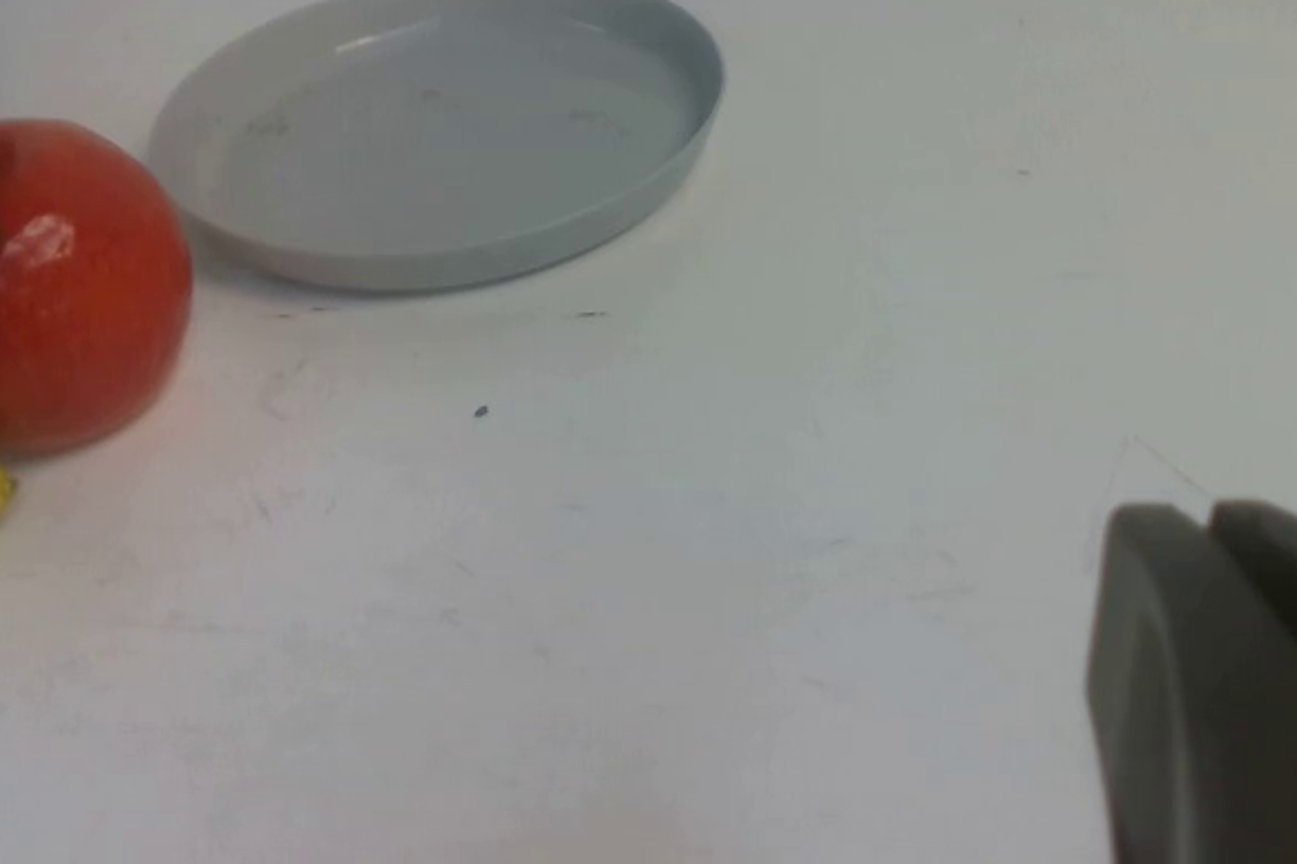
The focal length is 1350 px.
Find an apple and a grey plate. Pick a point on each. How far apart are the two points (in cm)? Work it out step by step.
Apple: at (85, 266), depth ≈ 31.4 cm
Grey plate: at (449, 128), depth ≈ 45.2 cm
Gap in the image plane ≈ 8.1 cm
Depth gap = 45.2 - 31.4 = 13.8 cm
Distance = √(gap in the image plane² + depth gap²) = √(8.1² + 13.8²) = 16.0 cm
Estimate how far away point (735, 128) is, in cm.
45.0
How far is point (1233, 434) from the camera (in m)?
0.322
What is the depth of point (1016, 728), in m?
0.262
